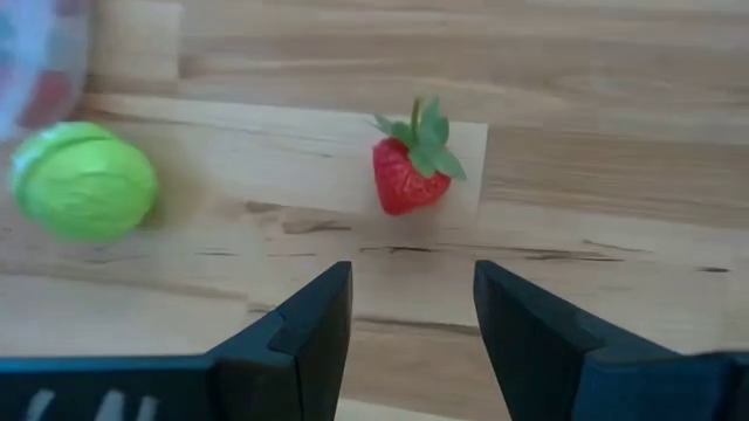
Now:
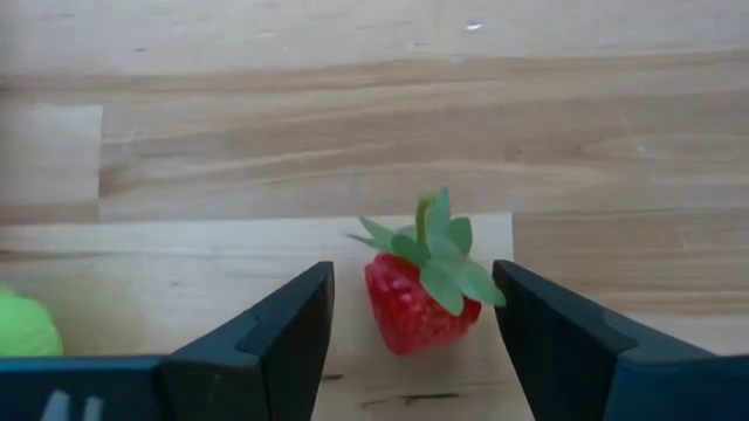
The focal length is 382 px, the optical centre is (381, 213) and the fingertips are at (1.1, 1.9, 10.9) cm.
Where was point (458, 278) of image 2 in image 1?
[435, 160]
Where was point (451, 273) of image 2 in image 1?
[431, 156]
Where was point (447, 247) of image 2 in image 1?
[432, 138]
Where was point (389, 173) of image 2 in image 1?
[398, 83]
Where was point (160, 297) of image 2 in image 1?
[220, 159]
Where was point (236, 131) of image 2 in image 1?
[283, 37]
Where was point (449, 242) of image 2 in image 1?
[434, 135]
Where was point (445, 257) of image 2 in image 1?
[429, 145]
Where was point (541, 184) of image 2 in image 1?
[514, 104]
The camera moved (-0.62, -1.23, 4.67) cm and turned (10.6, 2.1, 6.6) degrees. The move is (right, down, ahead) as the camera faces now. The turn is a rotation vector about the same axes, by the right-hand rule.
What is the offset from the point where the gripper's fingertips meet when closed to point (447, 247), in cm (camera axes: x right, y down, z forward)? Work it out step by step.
In image 1: (432, 138)
Lens distortion: small
Without the rotation = (432, 138) rotated by (-10.6, -2.1, -6.6) degrees = (412, 205)
Shift in y = 205 - 247 = -42 px
Pixels from centre = 205 - 213 = -8 px
Depth = (focal length × move down - pixels from centre × move ahead) / shift = (382 × (-1.23) - (-8) × 4.67) / (-42) = (-469.86 - (-37.36)) / (-42) = -432.5 / (-42) = 10.3 cm
Right of the camera = (x - centre x) × depth / focal length = (447 - 381) × 10.3 / 382 = 1.8 cm
Down from the camera = (y - centre y) × depth / focal length = (247 - 213) × 10.3 / 382 = 0.9 cm
Offset = (right, down, depth) - fingertips = (1.8, 0.9, 10.3) - (1.1, 1.9, 10.9) = (0.7, -1.0, -0.6) cm
Between the fingers? maybe
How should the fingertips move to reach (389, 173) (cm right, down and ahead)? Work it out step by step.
In image 1: (398, 83)
Lens distortion: small
Without the rotation = (398, 83) rotated by (-10.6, -2.1, -6.6) degrees = (373, 158)
Shift in x = 373 - 389 = -16 px
Pixels from centre = 373 - 381 = -8 px
Depth = (focal length × move right - pixels from centre × move ahead) / shift = (382 × (-0.62) - (-8) × 4.67) / (-16) = (-236.84 - (-37.36)) / (-16) = -199.48 / (-16) = 12.5 cm
Right of the camera = (x - centre x) × depth / focal length = (389 - 381) × 12.5 / 382 = 0.3 cm
Down from the camera = (y - centre y) × depth / focal length = (173 - 213) × 12.5 / 382 = -1.3 cm
Offset = (right, down, depth) - fingertips = (0.3, -1.3, 12.5) - (1.1, 1.9, 10.9) = (-0.8, -3.2, 1.6) cm
Between the fingers? no
